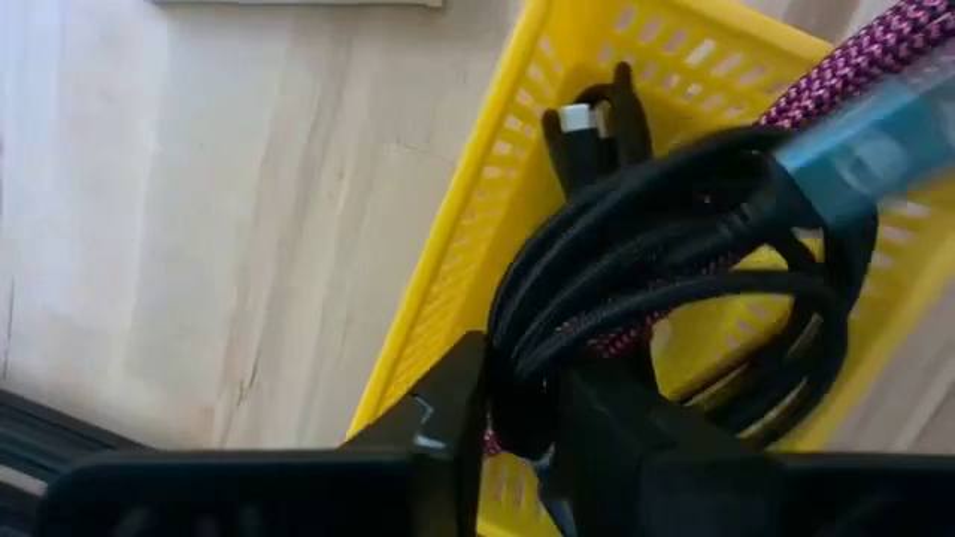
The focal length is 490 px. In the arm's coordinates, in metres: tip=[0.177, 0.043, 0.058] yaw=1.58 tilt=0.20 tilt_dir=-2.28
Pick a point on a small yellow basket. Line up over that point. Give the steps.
Small yellow basket: at (718, 57)
Going straight down, the gripper lands at: (525, 357)
Error right in the image ≈ 0.046 m
Error up in the image ≈ 0.070 m
Image right, in the arm's axes = (cos(yaw), sin(yaw)) = (cos(1.58), sin(1.58)) = (-0.009, 1.000)
Image up, in the arm's axes = (-sin(yaw), cos(yaw)) = (-1.000, -0.009)
Move = error right × image right + error up × image up = 0.046 × (-0.009, 1.000) + 0.070 × (-1.000, -0.009) = (-0.070, 0.045) m
New position = tip + move = (0.177, 0.043) + (-0.070, 0.045) = (0.107, 0.088) m
Distance to move = √((-0.070)² + 0.045²) = 0.083 m
Lined up before the move (within 0.02 m)? 0.083 ≥ 0.02, so no
